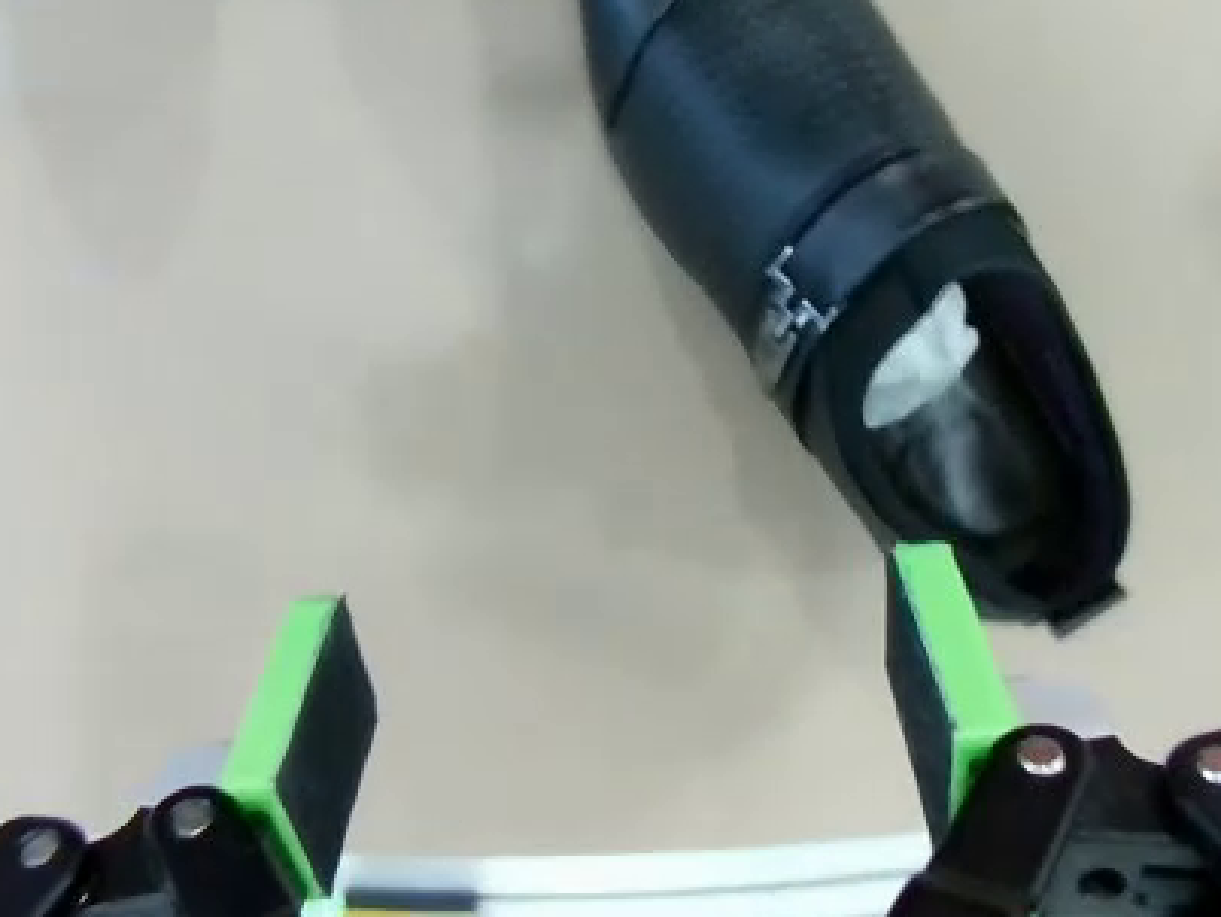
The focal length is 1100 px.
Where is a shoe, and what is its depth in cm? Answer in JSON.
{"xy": [791, 156], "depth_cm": 29.1}
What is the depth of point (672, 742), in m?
0.376
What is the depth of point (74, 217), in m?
0.344
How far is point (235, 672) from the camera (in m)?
0.366
